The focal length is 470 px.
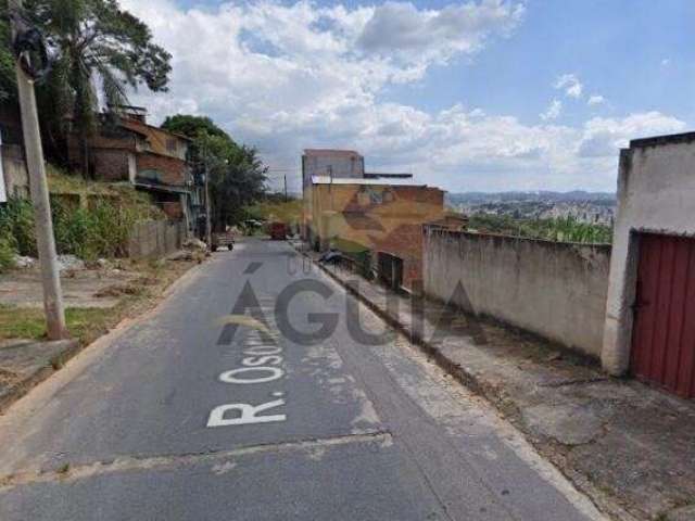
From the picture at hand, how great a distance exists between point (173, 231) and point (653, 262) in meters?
24.9

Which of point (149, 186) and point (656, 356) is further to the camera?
point (149, 186)

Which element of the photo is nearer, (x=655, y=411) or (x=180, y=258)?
(x=655, y=411)

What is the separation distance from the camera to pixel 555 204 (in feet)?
29.8

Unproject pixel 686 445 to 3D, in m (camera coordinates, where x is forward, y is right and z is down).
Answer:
(3.80, 2.76, 1.51)

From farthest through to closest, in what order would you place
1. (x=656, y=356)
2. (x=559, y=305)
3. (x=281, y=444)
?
(x=559, y=305)
(x=656, y=356)
(x=281, y=444)

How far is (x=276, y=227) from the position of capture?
48219 mm

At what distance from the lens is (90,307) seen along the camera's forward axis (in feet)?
32.3

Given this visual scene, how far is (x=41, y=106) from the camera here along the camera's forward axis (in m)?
24.5

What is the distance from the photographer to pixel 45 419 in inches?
184

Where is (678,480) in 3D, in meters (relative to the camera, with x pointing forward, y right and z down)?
(3.33, 2.36, 1.57)

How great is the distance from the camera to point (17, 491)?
3391 mm

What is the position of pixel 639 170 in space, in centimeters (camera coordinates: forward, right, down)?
(501, 313, -96)

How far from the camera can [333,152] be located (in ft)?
179

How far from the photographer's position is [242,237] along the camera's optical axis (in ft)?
176

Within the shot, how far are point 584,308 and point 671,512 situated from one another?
10.8 feet

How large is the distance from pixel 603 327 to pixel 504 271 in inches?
93.3

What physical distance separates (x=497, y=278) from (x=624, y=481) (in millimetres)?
4905

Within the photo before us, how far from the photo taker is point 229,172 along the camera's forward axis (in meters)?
47.3

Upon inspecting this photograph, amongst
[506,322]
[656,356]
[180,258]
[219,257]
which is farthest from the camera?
[219,257]

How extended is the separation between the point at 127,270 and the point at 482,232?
1273 cm

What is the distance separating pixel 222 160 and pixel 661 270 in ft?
149

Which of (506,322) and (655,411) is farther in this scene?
(506,322)
